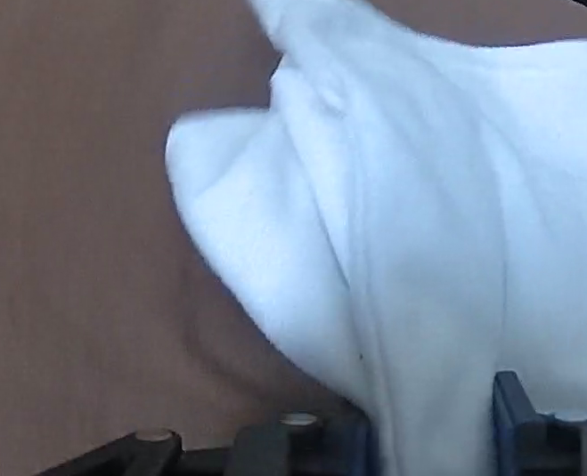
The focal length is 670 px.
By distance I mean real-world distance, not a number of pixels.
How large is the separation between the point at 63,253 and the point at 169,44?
0.104 meters

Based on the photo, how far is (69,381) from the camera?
0.484ft

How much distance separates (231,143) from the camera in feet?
0.593

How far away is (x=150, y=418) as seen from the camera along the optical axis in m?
0.149

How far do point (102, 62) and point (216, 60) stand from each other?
0.045 m

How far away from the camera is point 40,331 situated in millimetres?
152

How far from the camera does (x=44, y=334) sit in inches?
5.99

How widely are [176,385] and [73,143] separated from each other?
0.268ft

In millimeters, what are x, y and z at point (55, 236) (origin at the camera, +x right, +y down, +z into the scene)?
(-64, -1, 171)

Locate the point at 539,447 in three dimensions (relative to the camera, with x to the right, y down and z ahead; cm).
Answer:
(3.9, 3.5, 10.0)

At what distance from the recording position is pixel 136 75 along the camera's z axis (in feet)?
0.727

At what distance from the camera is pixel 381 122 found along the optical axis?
0.595 feet

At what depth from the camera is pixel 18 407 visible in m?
0.138

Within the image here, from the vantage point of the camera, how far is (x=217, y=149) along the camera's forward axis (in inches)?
7.07

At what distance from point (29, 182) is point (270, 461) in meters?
0.122

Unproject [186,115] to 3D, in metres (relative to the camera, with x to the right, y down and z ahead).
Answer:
(-0.037, -0.041, 0.219)
